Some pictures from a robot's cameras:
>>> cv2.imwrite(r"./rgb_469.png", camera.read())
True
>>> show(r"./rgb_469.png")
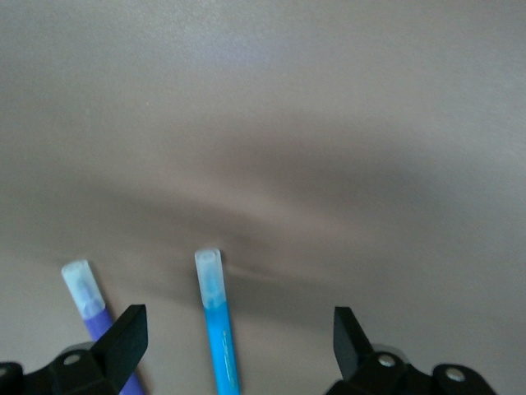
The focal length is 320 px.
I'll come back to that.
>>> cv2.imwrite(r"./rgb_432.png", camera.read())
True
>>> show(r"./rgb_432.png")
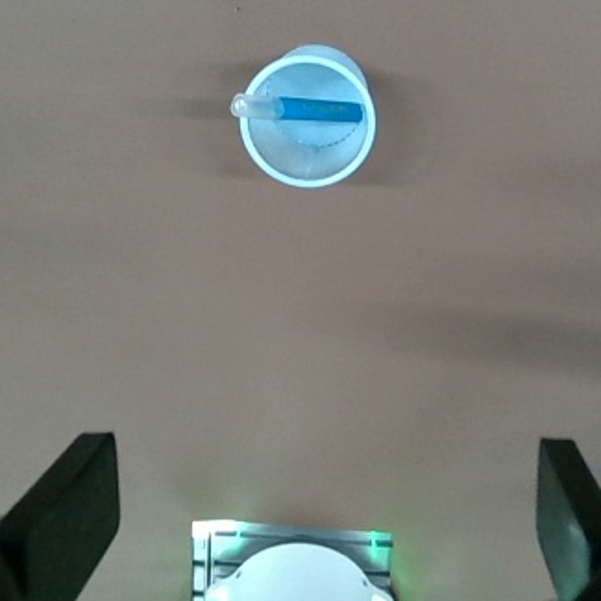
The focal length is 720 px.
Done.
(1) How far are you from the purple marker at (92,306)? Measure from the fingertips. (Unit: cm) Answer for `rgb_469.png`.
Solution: The fingertips are 10.7 centimeters from the purple marker at (92,306).
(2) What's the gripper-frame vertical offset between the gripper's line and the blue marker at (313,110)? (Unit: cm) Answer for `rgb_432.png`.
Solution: Nudge it 8.0 centimeters up.
